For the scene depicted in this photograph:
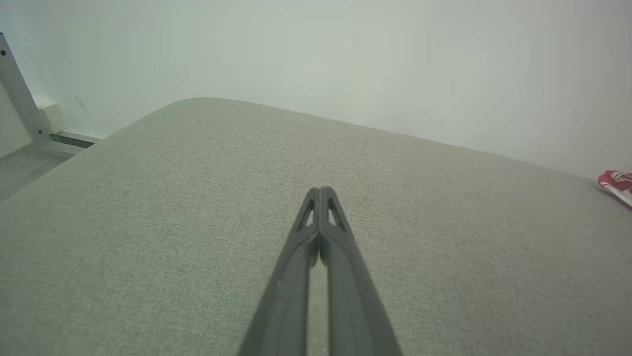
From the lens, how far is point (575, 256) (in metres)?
0.271

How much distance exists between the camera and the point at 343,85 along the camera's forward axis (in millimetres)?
615

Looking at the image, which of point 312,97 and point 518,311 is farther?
point 312,97

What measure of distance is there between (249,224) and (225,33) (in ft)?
1.830

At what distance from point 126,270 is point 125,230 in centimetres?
4.2

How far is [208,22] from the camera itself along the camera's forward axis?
1.855 ft

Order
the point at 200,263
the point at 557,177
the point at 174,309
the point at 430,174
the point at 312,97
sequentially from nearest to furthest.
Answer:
the point at 174,309 < the point at 200,263 < the point at 430,174 < the point at 557,177 < the point at 312,97

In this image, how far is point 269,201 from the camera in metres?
0.256

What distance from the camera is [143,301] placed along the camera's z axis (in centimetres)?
16.6

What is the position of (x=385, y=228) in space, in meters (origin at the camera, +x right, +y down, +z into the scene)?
(0.074, 0.041, 0.255)

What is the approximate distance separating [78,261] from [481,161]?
0.563m

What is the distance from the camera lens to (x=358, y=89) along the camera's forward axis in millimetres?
617

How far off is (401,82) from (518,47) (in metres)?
0.265

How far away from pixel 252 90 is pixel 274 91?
62mm

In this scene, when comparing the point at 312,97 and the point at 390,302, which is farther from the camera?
the point at 312,97

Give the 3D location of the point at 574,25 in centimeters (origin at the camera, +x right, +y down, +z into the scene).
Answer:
(57.4, -36.1, 48.9)

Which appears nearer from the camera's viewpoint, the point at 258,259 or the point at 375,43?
the point at 258,259

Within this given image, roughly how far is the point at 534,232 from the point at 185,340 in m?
0.385

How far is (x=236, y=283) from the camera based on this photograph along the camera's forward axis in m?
0.189

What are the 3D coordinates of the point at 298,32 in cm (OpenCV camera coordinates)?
(-3.8, -36.7, 56.0)

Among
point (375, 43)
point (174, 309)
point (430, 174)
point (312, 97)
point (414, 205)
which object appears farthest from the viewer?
point (312, 97)

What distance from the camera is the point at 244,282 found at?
19.1cm

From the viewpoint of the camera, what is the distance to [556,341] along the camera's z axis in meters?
0.194
